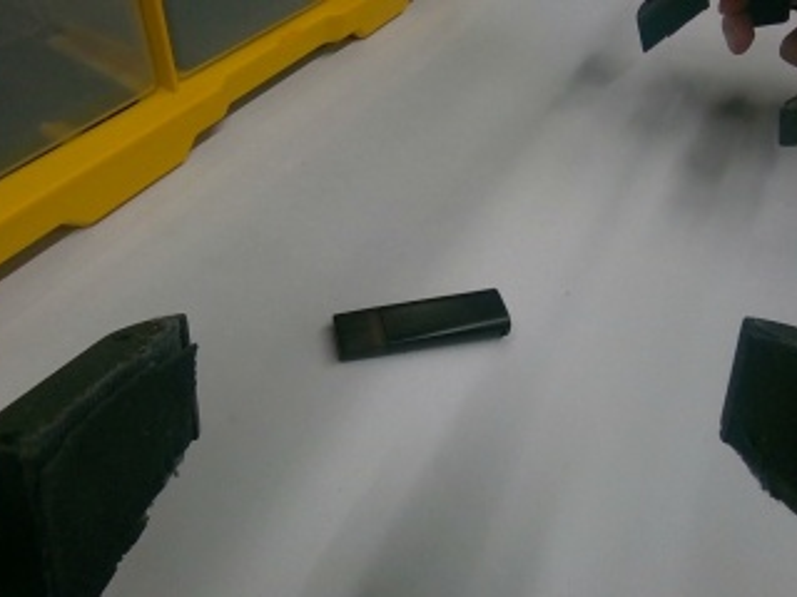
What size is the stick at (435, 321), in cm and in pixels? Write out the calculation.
Actual size: about 6.1 cm
Endpoints: (333, 338), (506, 310)
Size in pixels = sqrt((506 - 333)^2 + (338 - 310)^2) = 175 px
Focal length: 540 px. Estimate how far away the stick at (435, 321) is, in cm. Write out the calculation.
Distance from the camera = focal length * actual size / size in pixels = 540 * 6.1 / 175 = 18.8 cm
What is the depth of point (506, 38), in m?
0.34
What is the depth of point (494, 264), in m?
0.22
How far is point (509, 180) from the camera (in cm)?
25.6
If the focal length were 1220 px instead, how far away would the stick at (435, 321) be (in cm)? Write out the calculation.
Distance from the camera = focal length * actual size / size in pixels = 1220 * 6.1 / 175 = 42.5 cm
